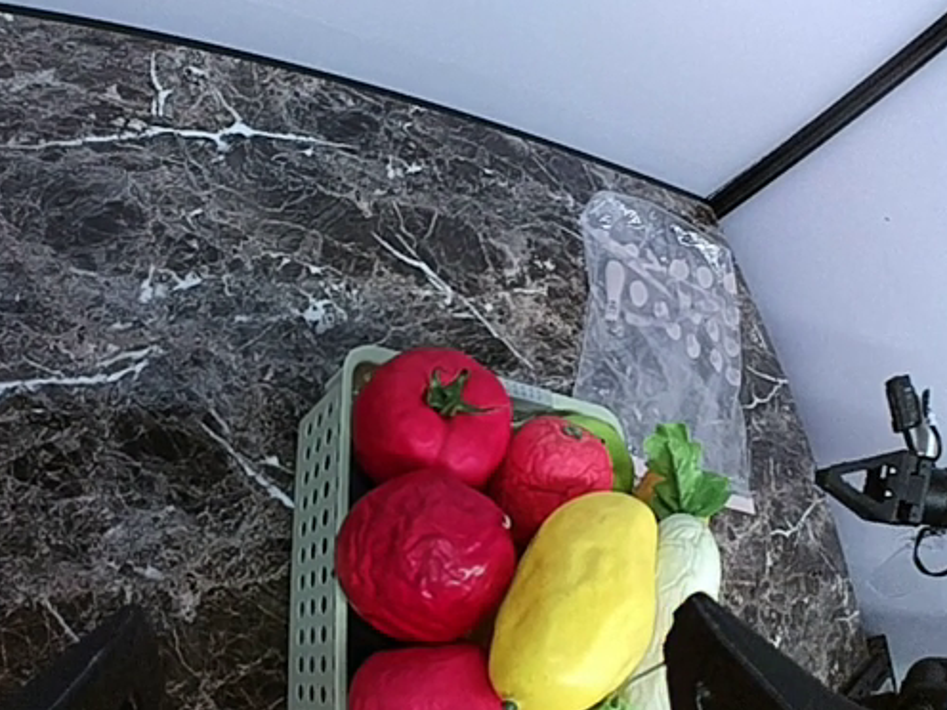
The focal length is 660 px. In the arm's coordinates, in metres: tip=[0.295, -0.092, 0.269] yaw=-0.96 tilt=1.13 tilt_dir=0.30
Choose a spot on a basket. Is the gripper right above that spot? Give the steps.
Basket: at (317, 674)
Spot straight below the gripper: (134, 664)
Error right in the image ≈ 0.080 m
Error up in the image ≈ 0.004 m
Image right, in the arm's axes = (cos(yaw), sin(yaw)) = (cos(-0.96), sin(-0.96)) = (0.574, -0.819)
Image up, in the arm's axes = (-sin(yaw), cos(yaw)) = (0.819, 0.574)
Move = error right × image right + error up × image up = 0.080 × (0.574, -0.819) + 0.004 × (0.819, 0.574) = (0.049, -0.063) m
New position = tip + move = (0.295, -0.092) + (0.049, -0.063) = (0.344, -0.155) m
Distance to move = √(0.049² + (-0.063)²) = 0.080 m
Lined up (within 0.02 m)? 0.080 ≥ 0.02, so no
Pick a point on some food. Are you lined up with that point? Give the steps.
Food: at (424, 552)
Spot straight below the gripper: (134, 664)
Error right in the image ≈ 0.079 m
Error up in the image ≈ 0.048 m
Image right, in the arm's axes = (cos(yaw), sin(yaw)) = (cos(-0.96), sin(-0.96)) = (0.574, -0.819)
Image up, in the arm's axes = (-sin(yaw), cos(yaw)) = (0.819, 0.574)
Move = error right × image right + error up × image up = 0.079 × (0.574, -0.819) + 0.048 × (0.819, 0.574) = (0.085, -0.037) m
New position = tip + move = (0.295, -0.092) + (0.085, -0.037) = (0.380, -0.129) m
Distance to move = √(0.085² + (-0.037)²) = 0.093 m
Lined up (within 0.02 m)? 0.093 ≥ 0.02, so no
